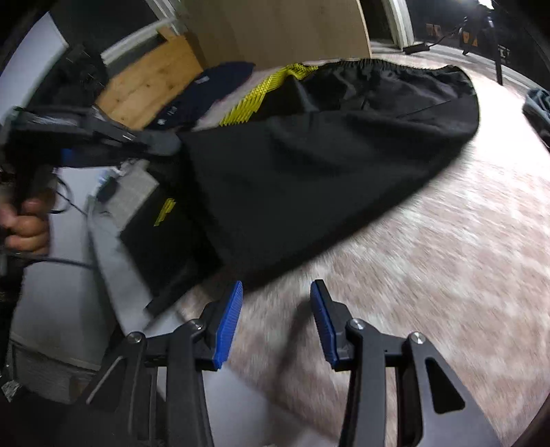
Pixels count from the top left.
Looking at this photo, what's the depth of pixel (217, 363) in m? Leave out the unit. 0.062
How far off is pixel (142, 80) from whoever took this picture in m? Leave out the unit. 0.402
I'm wondering how far pixel (142, 80) is from pixel (217, 363). Use m. Leave out the unit. 0.680
Distance of pixel (285, 248) from the lens in m? Leave out the unit. 0.158
Pixel (234, 310) is how far from the camera in m? Leave out the unit. 0.100
Depth to pixel (442, 278), please. Use m. Leave out the unit. 0.106
